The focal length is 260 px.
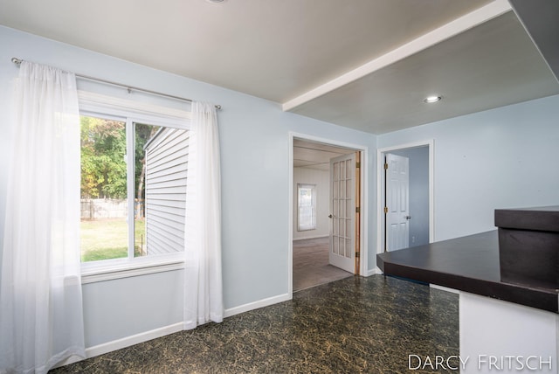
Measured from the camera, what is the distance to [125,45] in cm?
213

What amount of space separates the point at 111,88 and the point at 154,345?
2378 mm

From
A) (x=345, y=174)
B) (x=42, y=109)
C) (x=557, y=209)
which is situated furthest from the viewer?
(x=345, y=174)

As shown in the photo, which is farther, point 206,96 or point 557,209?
point 206,96

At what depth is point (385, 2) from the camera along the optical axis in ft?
5.30

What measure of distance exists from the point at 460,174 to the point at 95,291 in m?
4.48

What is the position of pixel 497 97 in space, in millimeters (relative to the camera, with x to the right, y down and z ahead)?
(2477, -1018, 2932)

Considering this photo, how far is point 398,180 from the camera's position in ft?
16.1

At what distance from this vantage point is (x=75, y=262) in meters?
2.10

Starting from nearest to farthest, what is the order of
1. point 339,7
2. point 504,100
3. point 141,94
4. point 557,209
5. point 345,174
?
point 557,209 < point 339,7 < point 141,94 < point 504,100 < point 345,174

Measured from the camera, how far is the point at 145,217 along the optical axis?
2.61 m

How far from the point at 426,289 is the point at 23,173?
476cm

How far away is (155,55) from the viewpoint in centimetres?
228

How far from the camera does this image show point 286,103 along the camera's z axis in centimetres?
337

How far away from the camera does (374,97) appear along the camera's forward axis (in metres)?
2.93

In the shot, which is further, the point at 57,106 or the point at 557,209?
the point at 57,106

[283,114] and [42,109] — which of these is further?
[283,114]

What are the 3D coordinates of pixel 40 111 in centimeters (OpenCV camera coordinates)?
(-185, -58, 200)

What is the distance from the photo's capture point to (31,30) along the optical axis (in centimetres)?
196

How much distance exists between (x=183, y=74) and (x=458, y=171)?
3752 mm

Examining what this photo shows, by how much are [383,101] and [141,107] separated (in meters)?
2.64

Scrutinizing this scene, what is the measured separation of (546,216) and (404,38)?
195 centimetres

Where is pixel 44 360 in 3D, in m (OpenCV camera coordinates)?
(-1.75, 1.29, 1.92)
